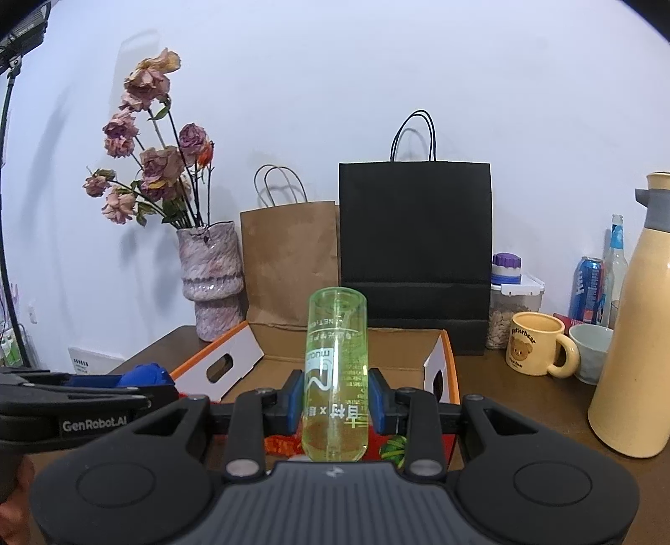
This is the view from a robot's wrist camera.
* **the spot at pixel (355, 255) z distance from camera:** 51.2 cm
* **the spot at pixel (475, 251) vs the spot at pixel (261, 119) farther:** The spot at pixel (261, 119)
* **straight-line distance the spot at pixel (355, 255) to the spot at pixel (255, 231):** 22.6 cm
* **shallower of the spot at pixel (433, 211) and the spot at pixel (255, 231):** The spot at pixel (433, 211)
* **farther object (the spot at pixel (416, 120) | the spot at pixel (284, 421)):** The spot at pixel (416, 120)
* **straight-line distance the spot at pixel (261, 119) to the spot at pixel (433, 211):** 41.6 cm
